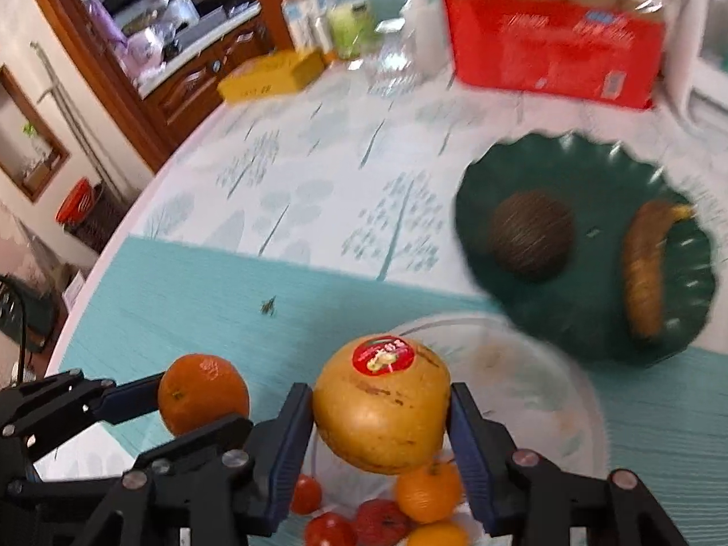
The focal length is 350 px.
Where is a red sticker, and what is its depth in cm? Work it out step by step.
Position in the image: (378, 356)
Edge pixels: (352, 362), (412, 349)
Apparent span = sqrt((412 - 352)^2 + (362 - 349)^2) = 61 px
True span: about 2.0 cm
Depth = focal length * true span / apparent span = 350 * 2.0 / 61 = 11.5 cm
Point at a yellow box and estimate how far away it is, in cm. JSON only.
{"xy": [283, 72], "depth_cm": 46.7}
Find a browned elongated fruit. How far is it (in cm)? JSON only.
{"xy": [642, 245], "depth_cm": 20.3}
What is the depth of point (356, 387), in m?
0.105
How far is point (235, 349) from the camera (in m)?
0.280
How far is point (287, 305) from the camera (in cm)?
28.9
